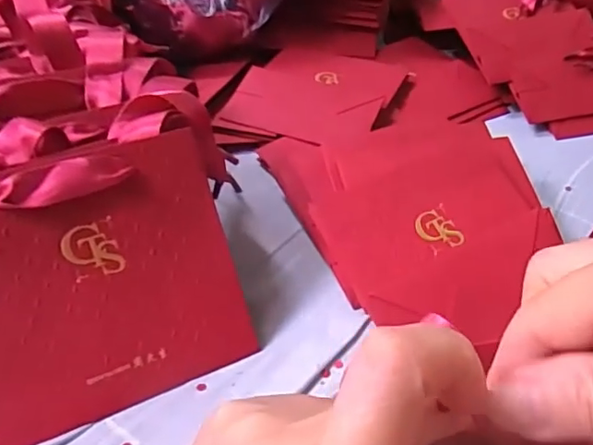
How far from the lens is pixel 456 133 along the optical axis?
0.436 m

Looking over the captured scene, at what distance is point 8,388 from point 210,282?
0.112 meters

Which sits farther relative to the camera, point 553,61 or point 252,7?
point 252,7

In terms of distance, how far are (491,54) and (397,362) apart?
1.617 ft

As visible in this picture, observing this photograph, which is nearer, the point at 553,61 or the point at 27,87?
the point at 27,87

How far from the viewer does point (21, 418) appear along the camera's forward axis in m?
0.309

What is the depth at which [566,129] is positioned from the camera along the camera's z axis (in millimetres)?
501

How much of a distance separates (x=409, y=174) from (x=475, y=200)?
5.0 cm

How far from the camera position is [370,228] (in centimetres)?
34.6

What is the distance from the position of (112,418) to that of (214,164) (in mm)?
157

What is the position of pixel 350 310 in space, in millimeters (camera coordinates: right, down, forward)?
(38, 58, 363)

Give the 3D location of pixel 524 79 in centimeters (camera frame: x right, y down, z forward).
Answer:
(22.7, -14.1, 51.9)

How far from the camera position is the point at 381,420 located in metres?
0.116

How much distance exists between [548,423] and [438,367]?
0.120 ft

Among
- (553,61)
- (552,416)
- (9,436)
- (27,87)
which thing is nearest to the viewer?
(552,416)

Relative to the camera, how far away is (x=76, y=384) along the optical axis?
316 millimetres

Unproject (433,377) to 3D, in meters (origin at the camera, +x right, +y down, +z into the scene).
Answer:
(0.031, 0.034, 0.121)

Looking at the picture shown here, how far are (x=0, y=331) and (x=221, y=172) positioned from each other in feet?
0.493

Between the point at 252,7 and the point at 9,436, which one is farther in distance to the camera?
the point at 252,7

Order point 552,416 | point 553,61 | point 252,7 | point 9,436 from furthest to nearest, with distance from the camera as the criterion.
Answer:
1. point 252,7
2. point 553,61
3. point 9,436
4. point 552,416

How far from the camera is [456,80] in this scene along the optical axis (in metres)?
0.552

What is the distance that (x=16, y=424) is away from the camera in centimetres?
30.9

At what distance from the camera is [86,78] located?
358mm
